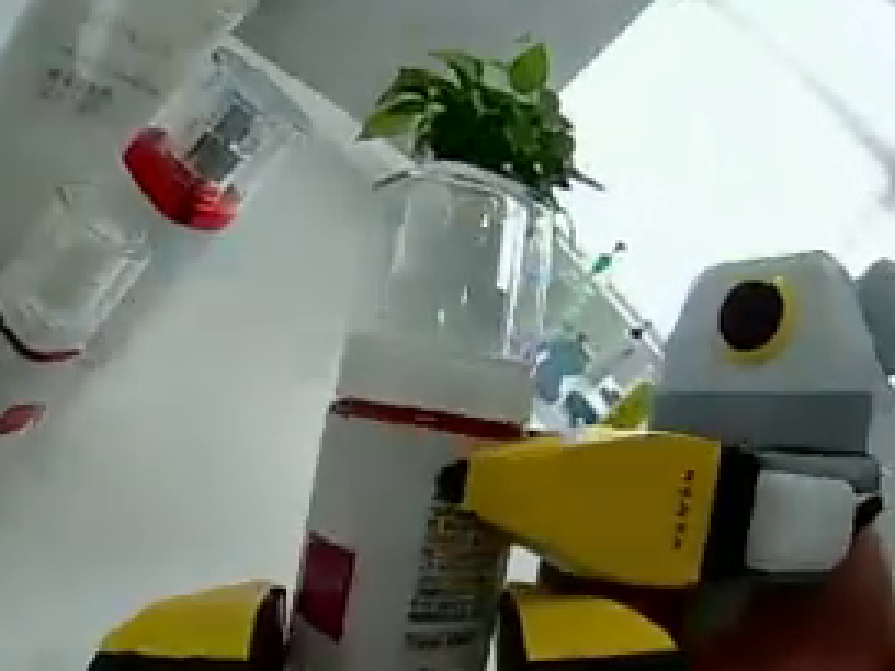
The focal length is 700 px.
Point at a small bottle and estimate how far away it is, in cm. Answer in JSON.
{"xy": [396, 603], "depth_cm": 9.6}
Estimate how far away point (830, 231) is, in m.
2.081
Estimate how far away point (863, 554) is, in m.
0.154
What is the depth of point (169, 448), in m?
0.315
